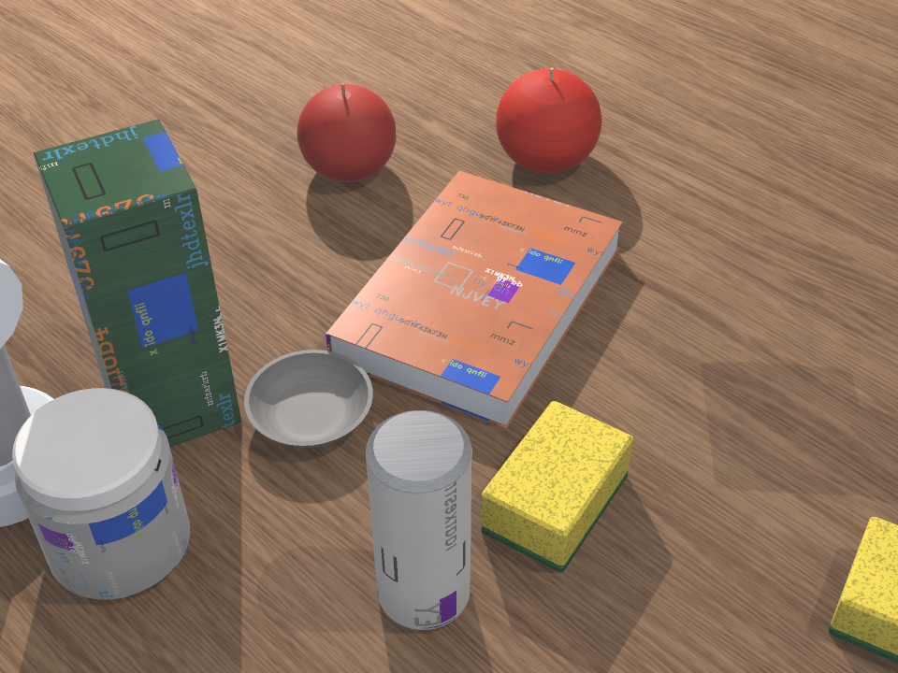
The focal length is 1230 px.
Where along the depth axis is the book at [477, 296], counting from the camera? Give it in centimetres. 84.3 cm
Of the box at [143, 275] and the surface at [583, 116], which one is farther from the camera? The surface at [583, 116]
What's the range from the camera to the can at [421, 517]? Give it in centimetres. 61.2 cm
